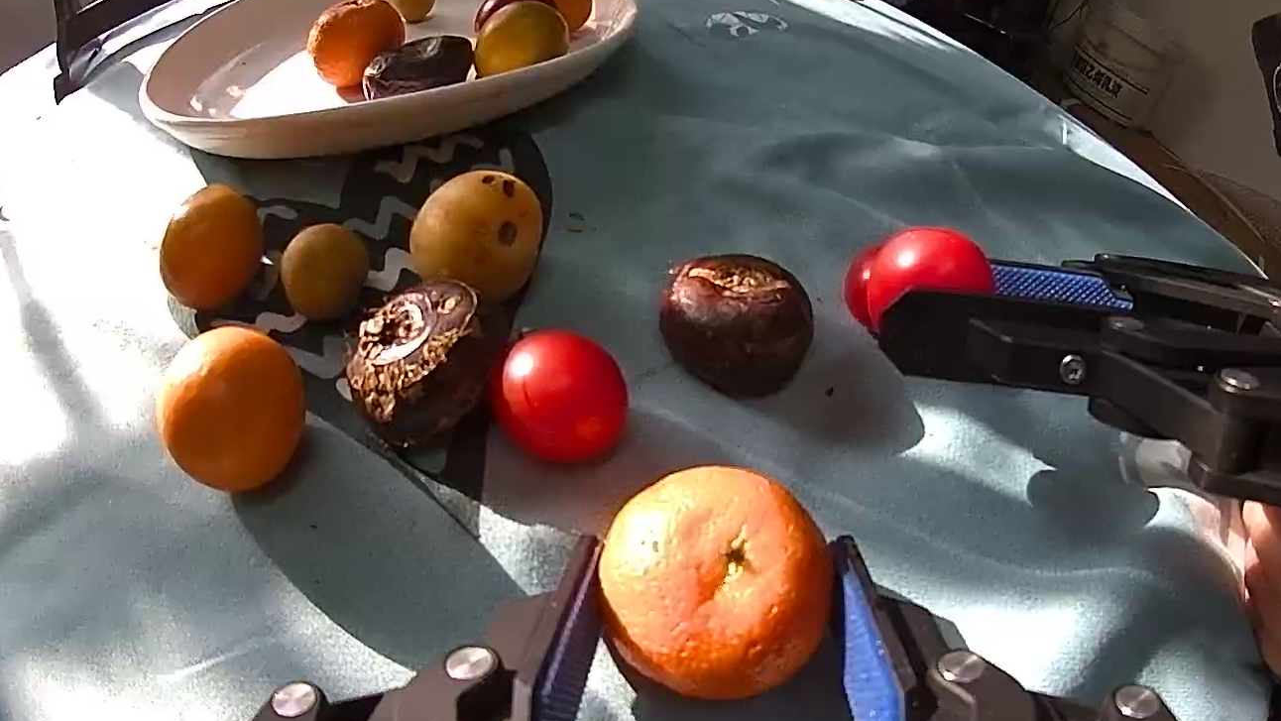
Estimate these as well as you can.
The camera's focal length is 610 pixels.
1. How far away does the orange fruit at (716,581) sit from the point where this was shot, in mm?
about 99 mm
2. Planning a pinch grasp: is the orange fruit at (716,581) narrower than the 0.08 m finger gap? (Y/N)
Y
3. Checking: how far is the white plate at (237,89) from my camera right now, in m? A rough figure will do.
about 0.20 m
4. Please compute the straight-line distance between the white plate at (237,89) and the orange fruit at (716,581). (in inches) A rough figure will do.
about 13 in
